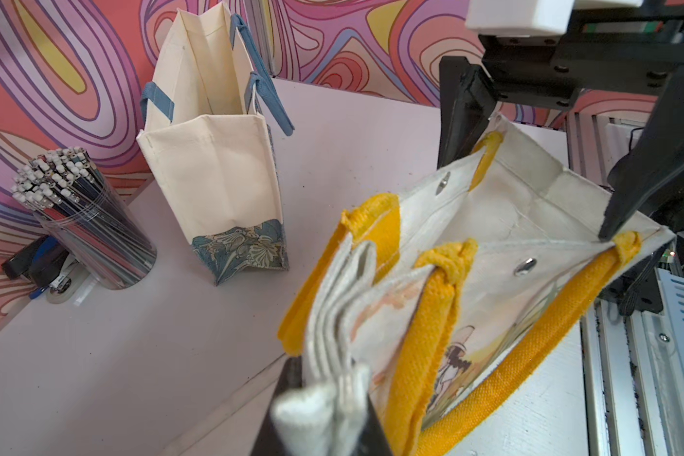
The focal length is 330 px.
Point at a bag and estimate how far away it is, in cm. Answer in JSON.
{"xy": [206, 141], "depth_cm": 32.9}
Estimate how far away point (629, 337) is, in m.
0.396
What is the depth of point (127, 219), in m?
0.447
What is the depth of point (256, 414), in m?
0.366
